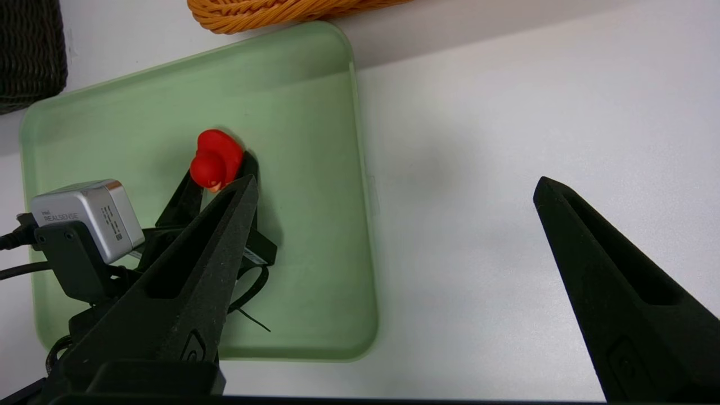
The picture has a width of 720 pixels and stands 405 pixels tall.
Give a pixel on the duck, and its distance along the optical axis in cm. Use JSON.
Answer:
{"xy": [215, 159], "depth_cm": 28.7}

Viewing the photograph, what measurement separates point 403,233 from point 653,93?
190 mm

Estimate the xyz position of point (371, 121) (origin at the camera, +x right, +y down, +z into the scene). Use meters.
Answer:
(0.007, -0.066, 0.291)

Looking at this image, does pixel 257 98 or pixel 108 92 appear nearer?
pixel 257 98

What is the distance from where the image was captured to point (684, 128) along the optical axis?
23.0 centimetres

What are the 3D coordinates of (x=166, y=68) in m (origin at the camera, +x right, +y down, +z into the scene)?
(-0.186, -0.129, 0.342)

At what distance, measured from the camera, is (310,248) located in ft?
0.996

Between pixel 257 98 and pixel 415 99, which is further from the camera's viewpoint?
pixel 257 98

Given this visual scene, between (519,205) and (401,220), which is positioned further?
(401,220)

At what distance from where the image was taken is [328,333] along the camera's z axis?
29.8 cm

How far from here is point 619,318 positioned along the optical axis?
0.072 m

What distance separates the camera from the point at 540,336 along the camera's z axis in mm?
253

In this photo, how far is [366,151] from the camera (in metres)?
0.292

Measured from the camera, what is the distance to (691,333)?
0.062m

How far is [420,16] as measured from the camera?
0.280m

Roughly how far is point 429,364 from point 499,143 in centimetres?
17.3

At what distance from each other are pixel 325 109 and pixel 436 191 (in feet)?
0.370

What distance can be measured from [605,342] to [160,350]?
8.8cm
